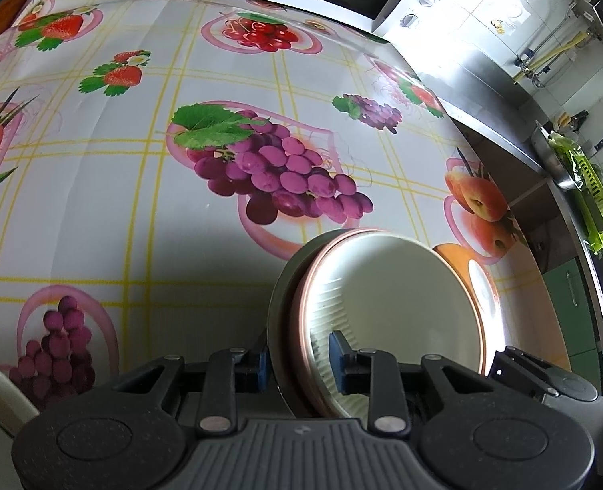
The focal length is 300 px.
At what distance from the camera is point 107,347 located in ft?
0.447

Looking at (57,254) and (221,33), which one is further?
(221,33)

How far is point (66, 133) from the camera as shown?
18.2 cm

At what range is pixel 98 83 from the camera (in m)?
0.217

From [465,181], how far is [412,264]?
0.947 ft

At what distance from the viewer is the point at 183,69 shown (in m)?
0.265

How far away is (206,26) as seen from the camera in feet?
1.059

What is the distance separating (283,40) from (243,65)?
0.382ft

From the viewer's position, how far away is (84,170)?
0.177m

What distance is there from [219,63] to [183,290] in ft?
0.877

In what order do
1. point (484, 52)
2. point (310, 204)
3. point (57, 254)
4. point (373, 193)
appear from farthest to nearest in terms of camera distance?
point (484, 52), point (373, 193), point (310, 204), point (57, 254)

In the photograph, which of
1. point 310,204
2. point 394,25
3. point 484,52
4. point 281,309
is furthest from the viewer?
point 484,52

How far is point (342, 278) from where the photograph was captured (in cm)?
16.1

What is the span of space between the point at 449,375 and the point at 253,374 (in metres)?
0.065

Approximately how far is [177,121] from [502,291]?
0.393 metres

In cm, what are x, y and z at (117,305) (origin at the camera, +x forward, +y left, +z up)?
(14.9, 10.9, -3.4)

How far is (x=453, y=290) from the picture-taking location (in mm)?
157

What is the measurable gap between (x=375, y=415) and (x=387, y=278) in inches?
4.62

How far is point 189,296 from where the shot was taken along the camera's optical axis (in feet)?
0.558

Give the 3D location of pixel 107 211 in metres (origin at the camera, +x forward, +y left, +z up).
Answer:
(0.172, 0.132, 0.025)

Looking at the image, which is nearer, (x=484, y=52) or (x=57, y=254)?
(x=57, y=254)

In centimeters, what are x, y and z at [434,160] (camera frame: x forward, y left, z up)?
(36.6, -18.0, 11.7)

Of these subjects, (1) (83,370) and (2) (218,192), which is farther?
(2) (218,192)
